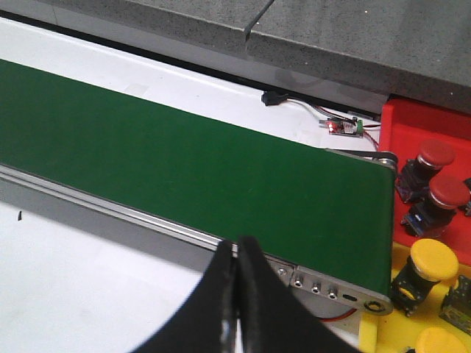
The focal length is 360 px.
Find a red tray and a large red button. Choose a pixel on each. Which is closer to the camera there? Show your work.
Red tray: at (409, 121), depth ≈ 53.0 cm
Large red button: at (436, 152), depth ≈ 39.3 cm
Depths: 39.3 < 53.0
Closer: large red button
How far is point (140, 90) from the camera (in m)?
0.568
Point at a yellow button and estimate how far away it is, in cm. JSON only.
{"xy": [434, 259], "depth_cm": 30.4}
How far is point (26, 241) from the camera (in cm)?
37.4
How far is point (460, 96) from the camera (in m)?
0.474
